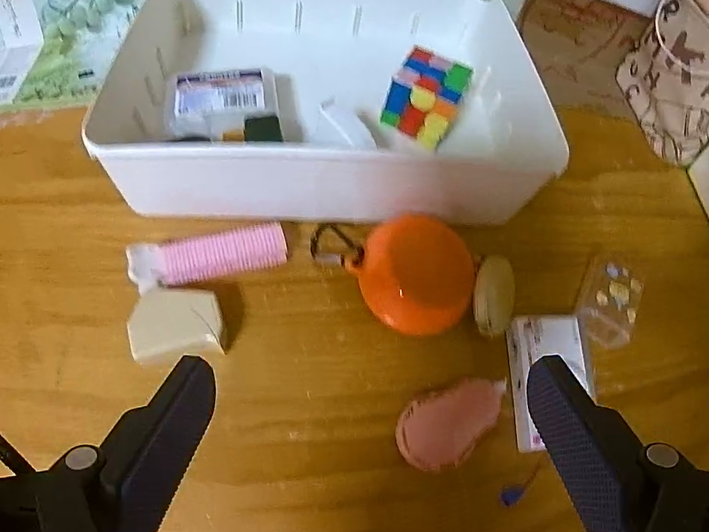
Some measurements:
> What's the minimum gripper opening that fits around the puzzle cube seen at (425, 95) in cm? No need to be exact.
About 5 cm, judging by the image.
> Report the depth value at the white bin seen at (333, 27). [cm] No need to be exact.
42 cm from the camera.
